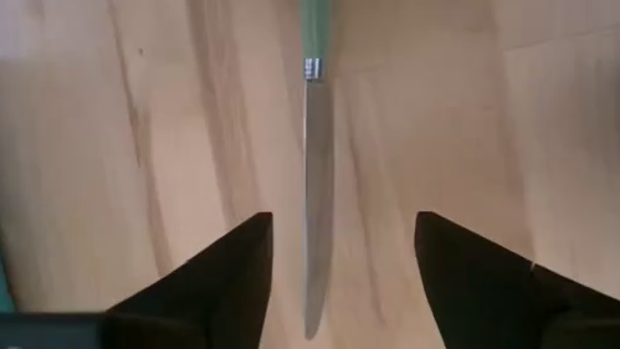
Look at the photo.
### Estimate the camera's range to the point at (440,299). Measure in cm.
9.1

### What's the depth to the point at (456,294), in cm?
8.3

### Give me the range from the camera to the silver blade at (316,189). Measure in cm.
19.2

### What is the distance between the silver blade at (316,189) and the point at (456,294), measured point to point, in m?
0.113

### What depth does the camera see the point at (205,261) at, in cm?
7.6

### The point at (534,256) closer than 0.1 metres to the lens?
No.

